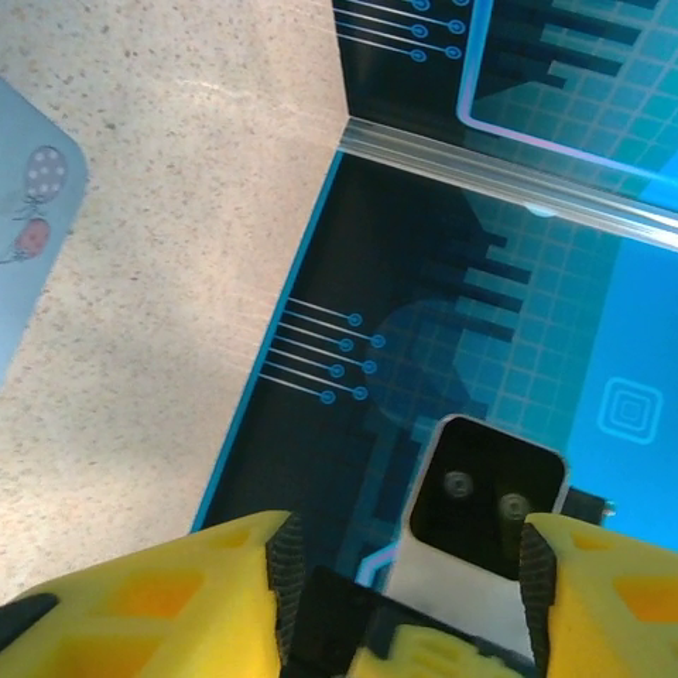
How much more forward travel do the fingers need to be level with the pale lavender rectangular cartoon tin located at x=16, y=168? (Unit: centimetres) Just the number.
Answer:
8.7
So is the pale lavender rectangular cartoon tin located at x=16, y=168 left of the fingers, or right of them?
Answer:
left
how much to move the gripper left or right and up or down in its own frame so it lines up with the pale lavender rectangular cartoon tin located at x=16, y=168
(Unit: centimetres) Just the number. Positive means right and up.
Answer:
[-11.0, 4.6]
